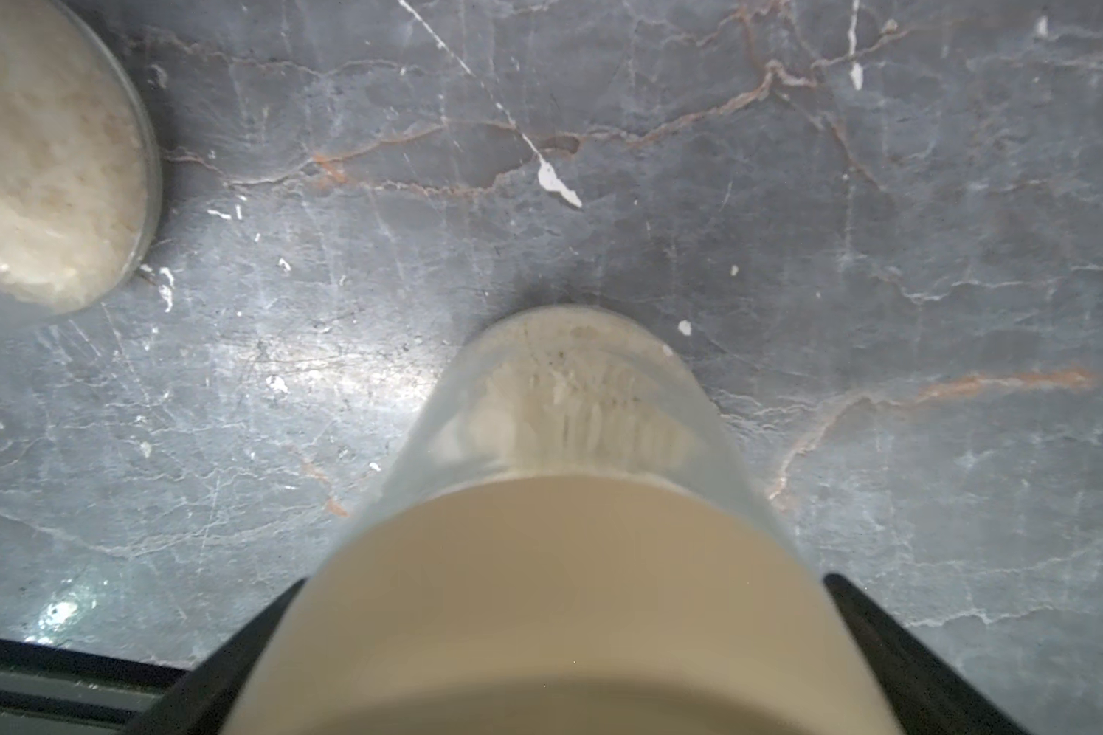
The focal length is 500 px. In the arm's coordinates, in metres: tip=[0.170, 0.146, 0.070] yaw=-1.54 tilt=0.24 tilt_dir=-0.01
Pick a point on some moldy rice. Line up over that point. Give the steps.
Moldy rice: at (9, 132)
Spot straight below the gripper: (574, 440)
Gap right in the picture ~ -0.117 m
Gap up in the picture ~ 0.083 m
Picture right, in the arm's axes = (cos(yaw), sin(yaw)) = (cos(-1.54), sin(-1.54)) = (0.031, -1.000)
Picture up, in the arm's axes = (-sin(yaw), cos(yaw)) = (1.000, 0.031)
Move = gap right * picture right + gap up * picture up = -0.117 * (0.031, -1.000) + 0.083 * (1.000, 0.031) = (0.079, 0.120) m
New position = tip + move = (0.170, 0.146) + (0.079, 0.120) = (0.249, 0.266) m
Distance to move = sqrt(0.079**2 + 0.120**2) = 0.144 m
Lined up to begin with (within 0.02 m)? 0.144 >= 0.02, so no
